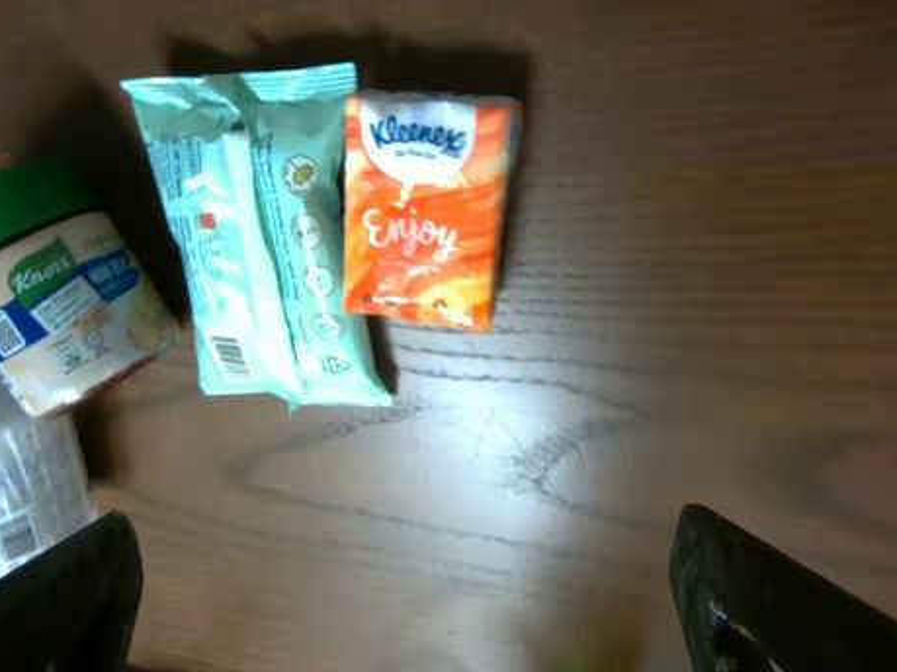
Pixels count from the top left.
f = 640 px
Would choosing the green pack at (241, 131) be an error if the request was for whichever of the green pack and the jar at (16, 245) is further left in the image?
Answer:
yes
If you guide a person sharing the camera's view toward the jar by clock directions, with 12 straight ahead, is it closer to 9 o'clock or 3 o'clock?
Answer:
9 o'clock
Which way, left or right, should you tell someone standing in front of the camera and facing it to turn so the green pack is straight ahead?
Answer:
right
